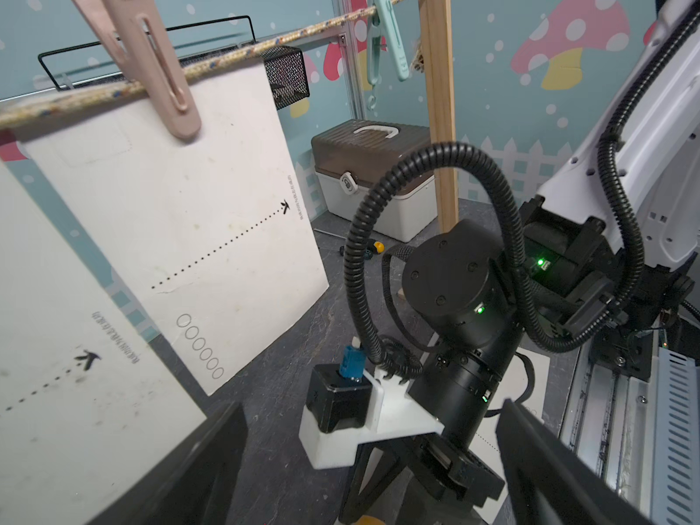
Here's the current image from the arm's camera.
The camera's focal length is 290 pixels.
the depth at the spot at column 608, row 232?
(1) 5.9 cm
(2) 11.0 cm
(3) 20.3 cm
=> 3
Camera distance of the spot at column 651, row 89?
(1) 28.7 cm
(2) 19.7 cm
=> 2
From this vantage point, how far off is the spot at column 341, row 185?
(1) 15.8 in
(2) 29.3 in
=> 2
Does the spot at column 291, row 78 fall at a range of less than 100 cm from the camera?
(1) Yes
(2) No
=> 1
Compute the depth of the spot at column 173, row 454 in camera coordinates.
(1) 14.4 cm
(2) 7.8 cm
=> 2
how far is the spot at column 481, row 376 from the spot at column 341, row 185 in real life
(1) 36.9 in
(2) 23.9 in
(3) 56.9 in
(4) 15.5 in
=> 2
